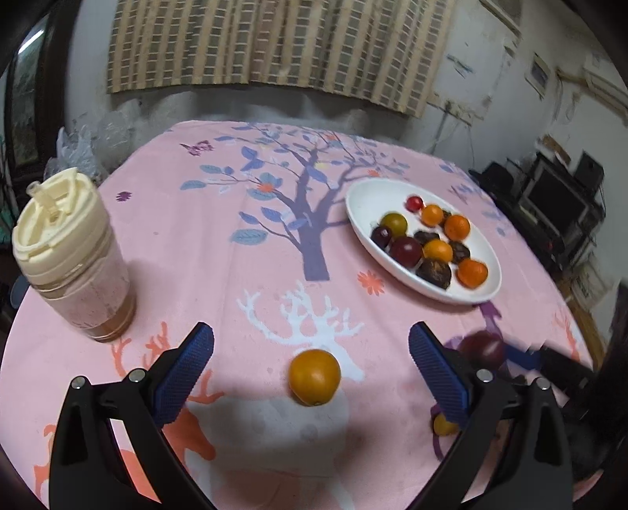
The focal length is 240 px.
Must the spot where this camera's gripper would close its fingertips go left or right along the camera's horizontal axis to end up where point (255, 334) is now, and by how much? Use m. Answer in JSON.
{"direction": "left", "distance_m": 0.044}

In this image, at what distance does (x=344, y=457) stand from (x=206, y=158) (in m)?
0.45

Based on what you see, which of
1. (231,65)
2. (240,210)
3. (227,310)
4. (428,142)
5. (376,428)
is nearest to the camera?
(376,428)

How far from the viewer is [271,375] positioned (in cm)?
16.3

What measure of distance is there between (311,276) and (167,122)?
1.09m

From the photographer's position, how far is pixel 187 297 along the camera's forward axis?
0.19 metres

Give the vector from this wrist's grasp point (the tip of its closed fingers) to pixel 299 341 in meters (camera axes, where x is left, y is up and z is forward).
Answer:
(0.009, -0.033, 0.059)

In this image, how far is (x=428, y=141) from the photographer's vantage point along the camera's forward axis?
1047 millimetres

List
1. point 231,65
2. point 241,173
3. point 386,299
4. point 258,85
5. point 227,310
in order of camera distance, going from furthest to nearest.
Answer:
point 258,85, point 231,65, point 241,173, point 386,299, point 227,310

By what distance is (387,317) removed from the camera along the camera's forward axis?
221mm

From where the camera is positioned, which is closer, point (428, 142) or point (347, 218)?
point (347, 218)

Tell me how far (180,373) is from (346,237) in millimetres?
247

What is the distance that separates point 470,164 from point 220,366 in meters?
1.55

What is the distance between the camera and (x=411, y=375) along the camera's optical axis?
0.18 meters

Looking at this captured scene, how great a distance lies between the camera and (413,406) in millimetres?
161

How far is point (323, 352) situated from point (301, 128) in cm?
56.0

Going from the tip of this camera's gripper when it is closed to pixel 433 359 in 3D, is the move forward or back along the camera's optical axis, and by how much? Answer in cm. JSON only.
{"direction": "back", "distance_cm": 4.8}

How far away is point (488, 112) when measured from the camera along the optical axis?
2.972ft

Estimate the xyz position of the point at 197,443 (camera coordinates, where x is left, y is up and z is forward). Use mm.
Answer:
(75, -123, 111)

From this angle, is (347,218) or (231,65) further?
(231,65)

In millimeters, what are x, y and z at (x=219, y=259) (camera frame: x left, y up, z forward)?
(91, -1, 228)

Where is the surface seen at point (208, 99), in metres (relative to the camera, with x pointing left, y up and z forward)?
(0.441, 0.686, 0.812)

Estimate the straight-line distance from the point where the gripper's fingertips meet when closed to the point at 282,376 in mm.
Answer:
67

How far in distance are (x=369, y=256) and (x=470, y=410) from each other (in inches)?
9.06

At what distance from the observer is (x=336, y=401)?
0.518 ft

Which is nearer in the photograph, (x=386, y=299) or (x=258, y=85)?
(x=386, y=299)

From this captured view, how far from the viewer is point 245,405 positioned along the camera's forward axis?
0.14 m
